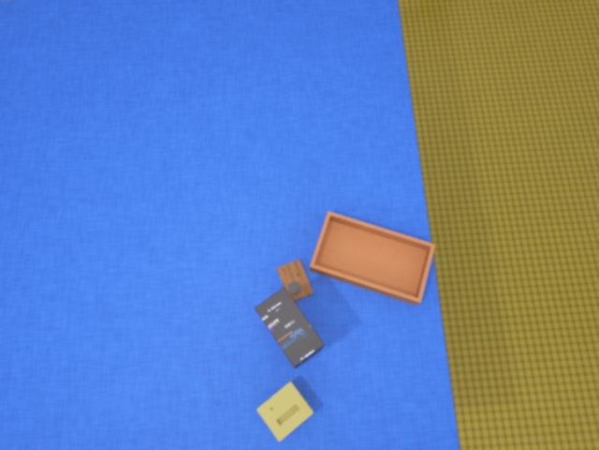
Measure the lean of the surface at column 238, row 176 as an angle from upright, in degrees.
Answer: 90
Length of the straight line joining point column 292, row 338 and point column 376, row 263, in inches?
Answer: 10.4
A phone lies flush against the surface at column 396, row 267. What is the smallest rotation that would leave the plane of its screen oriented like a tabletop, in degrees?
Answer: 0
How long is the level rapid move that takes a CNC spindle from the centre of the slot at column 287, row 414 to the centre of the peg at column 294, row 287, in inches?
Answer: 8.1
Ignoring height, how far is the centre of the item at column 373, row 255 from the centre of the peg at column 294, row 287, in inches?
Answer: 5.8
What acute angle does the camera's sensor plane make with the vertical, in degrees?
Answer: 72
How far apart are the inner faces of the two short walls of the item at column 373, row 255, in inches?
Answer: 7.3
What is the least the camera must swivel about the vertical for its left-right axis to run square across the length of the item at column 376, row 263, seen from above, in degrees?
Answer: 71
